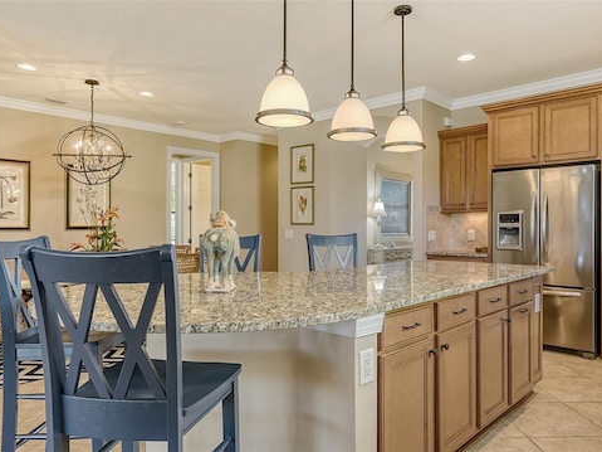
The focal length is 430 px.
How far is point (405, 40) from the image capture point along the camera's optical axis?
11.1 ft

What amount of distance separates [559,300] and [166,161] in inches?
213

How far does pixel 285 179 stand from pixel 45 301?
4.92 m

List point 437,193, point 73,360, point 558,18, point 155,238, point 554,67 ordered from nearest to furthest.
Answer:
point 73,360
point 558,18
point 554,67
point 437,193
point 155,238

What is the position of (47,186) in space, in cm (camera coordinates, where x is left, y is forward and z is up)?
(319, 541, 49)

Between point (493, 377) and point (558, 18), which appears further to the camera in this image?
point (558, 18)

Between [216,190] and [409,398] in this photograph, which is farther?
[216,190]

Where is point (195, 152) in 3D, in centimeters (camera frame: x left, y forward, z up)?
(170, 691, 117)

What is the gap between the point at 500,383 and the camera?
96.8 inches

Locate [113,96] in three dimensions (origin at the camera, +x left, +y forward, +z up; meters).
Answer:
(2.14, 4.92, 1.48)

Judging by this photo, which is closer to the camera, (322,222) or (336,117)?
(336,117)

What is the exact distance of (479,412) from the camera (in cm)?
226

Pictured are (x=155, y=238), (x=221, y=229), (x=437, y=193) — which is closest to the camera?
(x=221, y=229)

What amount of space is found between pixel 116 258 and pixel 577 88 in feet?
14.0

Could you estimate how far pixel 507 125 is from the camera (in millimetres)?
4246

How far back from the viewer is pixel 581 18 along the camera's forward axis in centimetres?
302

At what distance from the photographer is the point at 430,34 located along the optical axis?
10.7ft

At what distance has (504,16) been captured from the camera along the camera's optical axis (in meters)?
2.99

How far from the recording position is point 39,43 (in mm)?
3463

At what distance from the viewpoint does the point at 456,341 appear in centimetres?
208

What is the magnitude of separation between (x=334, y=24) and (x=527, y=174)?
235cm

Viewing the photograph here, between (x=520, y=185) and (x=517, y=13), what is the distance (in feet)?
5.59

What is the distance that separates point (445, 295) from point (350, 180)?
11.8ft
